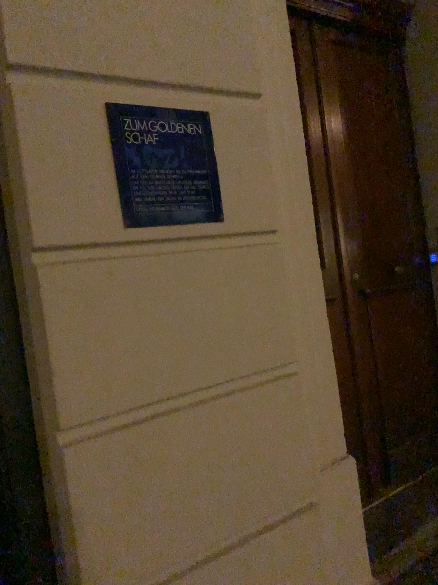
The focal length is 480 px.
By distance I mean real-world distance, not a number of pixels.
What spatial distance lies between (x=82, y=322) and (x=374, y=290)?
6.12 ft

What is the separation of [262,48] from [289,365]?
0.92 m

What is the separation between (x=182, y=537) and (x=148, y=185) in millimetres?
825

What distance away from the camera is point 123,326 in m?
1.08

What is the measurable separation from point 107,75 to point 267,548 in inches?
48.4

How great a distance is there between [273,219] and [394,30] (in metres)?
1.94

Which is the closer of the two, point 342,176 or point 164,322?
point 164,322

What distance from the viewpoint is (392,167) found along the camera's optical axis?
2.71 meters

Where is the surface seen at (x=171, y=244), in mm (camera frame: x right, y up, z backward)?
(-113, 100, -1171)

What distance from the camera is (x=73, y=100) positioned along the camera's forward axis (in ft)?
3.43

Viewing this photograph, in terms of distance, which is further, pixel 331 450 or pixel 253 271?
pixel 331 450

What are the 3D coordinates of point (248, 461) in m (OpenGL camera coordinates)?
(0.08, -0.45, -1.25)

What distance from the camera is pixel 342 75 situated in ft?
8.19

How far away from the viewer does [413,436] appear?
2576mm

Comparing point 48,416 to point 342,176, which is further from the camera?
point 342,176

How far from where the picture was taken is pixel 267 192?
136 centimetres

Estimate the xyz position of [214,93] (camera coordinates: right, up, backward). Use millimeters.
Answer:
(-9, 501, -1263)

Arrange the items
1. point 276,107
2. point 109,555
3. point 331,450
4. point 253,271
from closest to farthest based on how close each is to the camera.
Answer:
point 109,555
point 253,271
point 276,107
point 331,450

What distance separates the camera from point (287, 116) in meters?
1.48

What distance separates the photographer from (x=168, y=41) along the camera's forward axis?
119 cm

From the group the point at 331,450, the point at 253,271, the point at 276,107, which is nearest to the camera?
the point at 253,271

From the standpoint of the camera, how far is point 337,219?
2400mm

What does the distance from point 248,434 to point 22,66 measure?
39.2 inches
